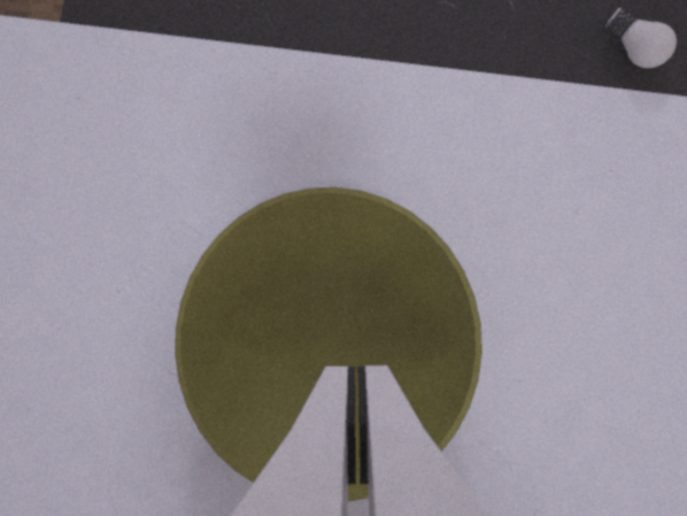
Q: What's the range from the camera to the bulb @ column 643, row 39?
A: Approximately 26.1cm.
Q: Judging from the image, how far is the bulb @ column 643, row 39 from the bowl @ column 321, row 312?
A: Approximately 22.5cm.
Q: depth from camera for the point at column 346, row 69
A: Approximately 30.0cm.
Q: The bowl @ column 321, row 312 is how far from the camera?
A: Approximately 28.6cm.
